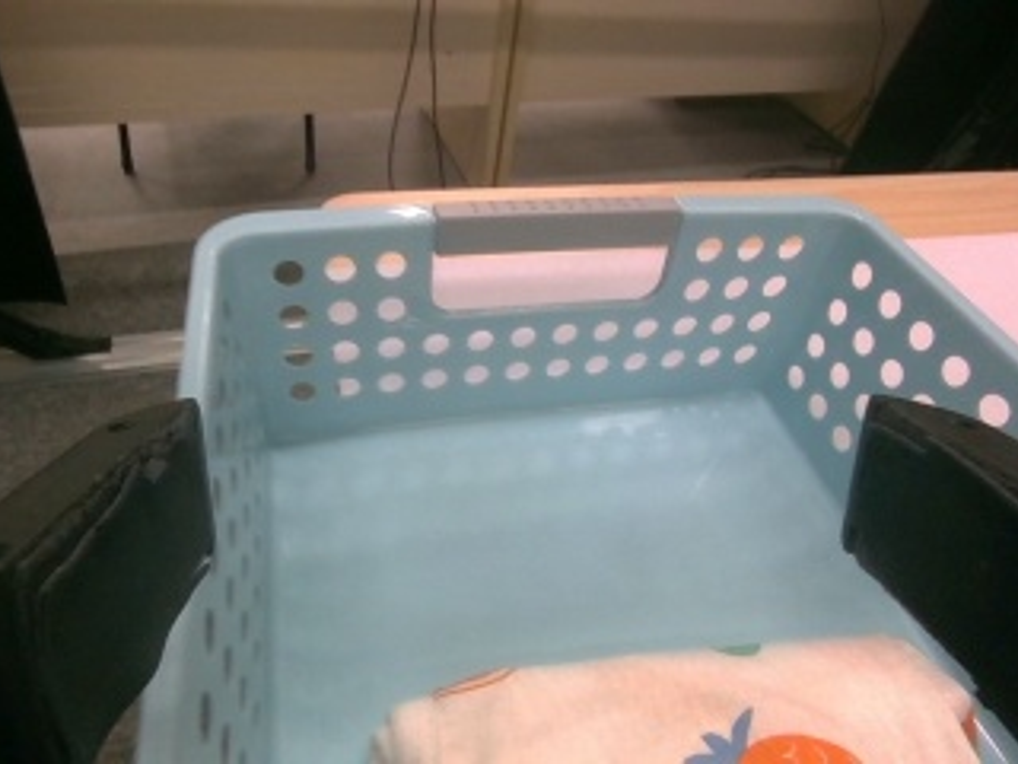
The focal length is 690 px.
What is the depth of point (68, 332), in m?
1.18
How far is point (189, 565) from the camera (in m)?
0.09
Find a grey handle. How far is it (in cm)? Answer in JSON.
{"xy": [558, 224], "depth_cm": 21.2}
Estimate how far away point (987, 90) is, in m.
1.29
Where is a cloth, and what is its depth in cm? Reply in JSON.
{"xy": [672, 708], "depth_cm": 17.3}
